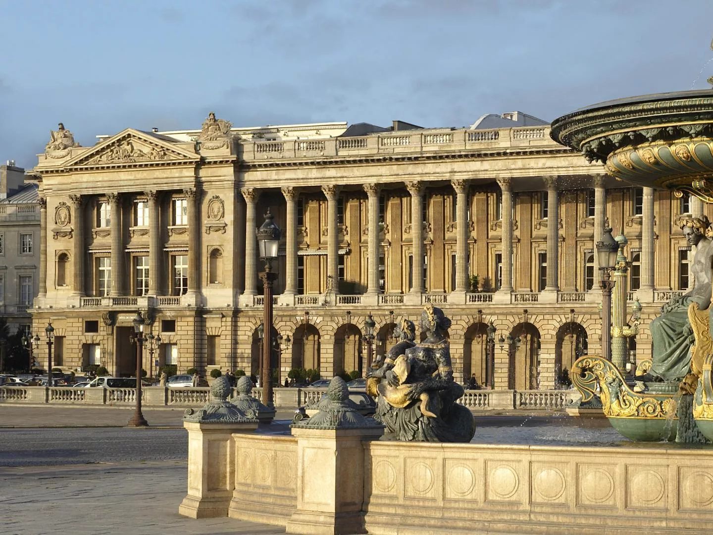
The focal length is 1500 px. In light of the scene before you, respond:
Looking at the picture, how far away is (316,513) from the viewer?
50.6 ft

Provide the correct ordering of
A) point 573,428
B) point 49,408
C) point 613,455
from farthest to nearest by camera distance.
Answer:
point 49,408, point 573,428, point 613,455

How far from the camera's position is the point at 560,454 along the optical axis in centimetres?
1452

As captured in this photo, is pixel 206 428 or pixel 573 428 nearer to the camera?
pixel 206 428

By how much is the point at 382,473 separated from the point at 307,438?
0.86 metres

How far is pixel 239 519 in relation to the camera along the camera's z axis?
1683 centimetres

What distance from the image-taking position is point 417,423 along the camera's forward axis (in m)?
16.3

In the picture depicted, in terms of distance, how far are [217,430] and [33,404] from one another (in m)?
48.9

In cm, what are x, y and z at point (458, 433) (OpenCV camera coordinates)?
(114, 186, 1684)

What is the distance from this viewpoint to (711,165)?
17.5m

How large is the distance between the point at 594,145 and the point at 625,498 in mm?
5720

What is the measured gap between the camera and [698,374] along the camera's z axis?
57.7ft

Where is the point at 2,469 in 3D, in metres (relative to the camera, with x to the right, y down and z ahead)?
(-6.24, 3.57, 26.53)

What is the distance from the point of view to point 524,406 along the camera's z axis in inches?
2272

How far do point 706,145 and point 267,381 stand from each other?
14.5 meters

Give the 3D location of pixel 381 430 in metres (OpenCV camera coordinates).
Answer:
(0.26, 1.70, 15.74)

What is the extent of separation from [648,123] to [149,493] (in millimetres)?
8309

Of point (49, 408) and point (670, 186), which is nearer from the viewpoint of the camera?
point (670, 186)

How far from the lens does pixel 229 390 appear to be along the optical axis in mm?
18156

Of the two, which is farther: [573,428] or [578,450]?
[573,428]

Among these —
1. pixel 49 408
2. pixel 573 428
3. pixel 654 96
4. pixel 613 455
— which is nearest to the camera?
pixel 613 455

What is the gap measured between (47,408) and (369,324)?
1397 centimetres

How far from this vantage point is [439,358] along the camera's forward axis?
57.2 ft
